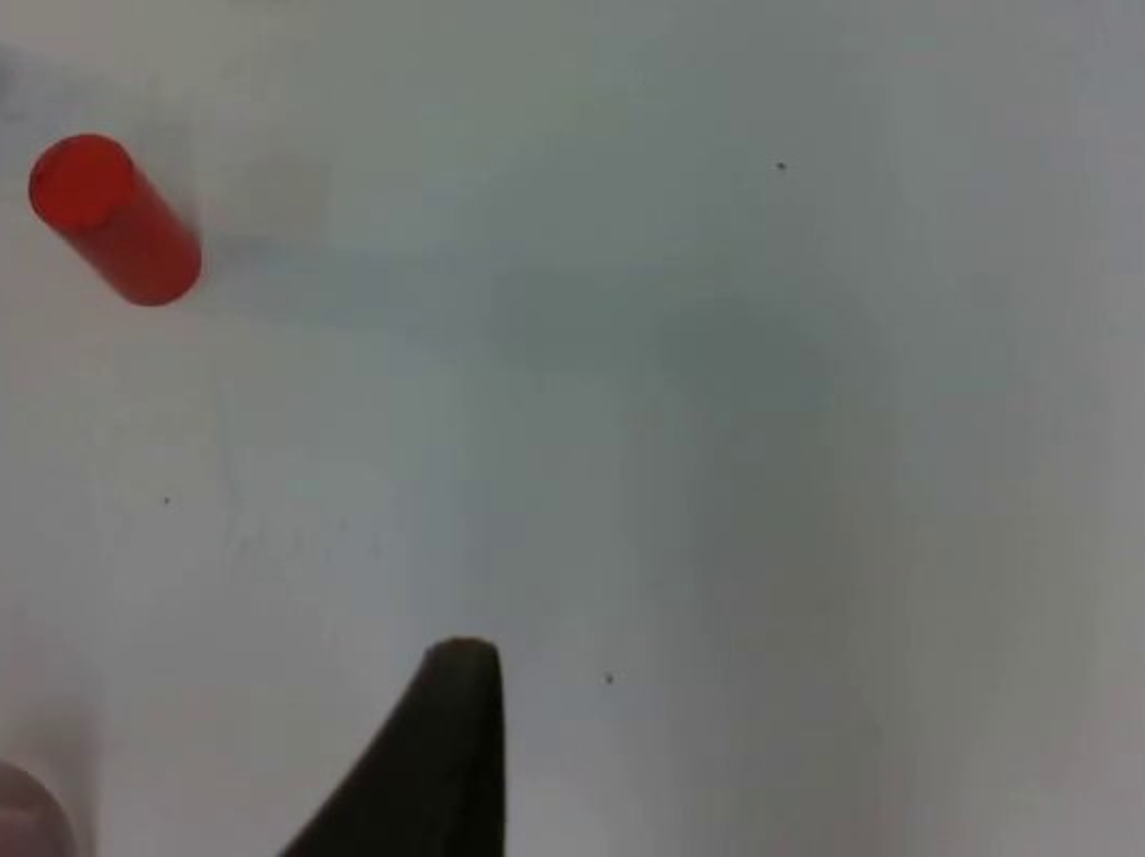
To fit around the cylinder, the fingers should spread 27 mm.
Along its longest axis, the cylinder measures 61 mm.
